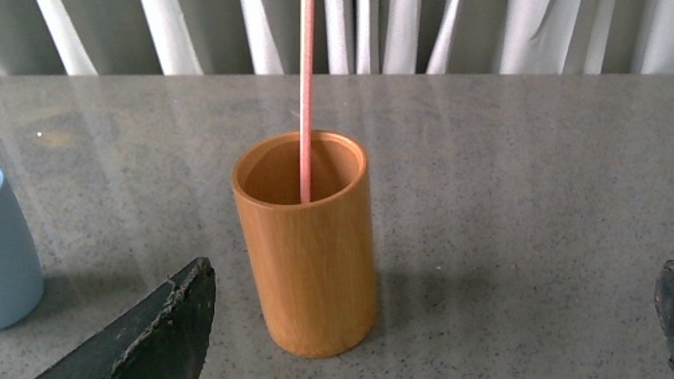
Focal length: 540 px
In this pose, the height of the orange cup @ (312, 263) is 0.130m.
